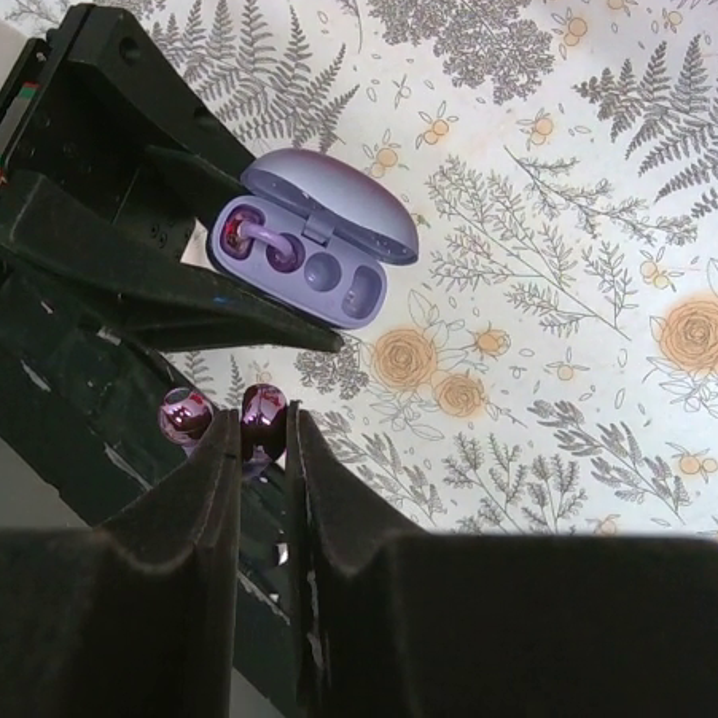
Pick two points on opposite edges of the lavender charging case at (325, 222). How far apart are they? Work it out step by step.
True span ≈ 4.8 cm
Edges: (286, 301), (353, 167)
Span in the image = √((353 - 286)² + (301 - 167)²) = 150 px
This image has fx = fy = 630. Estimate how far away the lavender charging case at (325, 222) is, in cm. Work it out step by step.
Distance = focal length × true span / span in the image = 630 × 4.8 / 150 = 20.2 cm
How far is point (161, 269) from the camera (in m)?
0.20
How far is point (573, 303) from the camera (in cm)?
37.8
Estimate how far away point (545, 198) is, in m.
0.38
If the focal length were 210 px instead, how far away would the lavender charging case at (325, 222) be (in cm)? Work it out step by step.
Distance = focal length × true span / span in the image = 210 × 4.8 / 150 = 6.7 cm
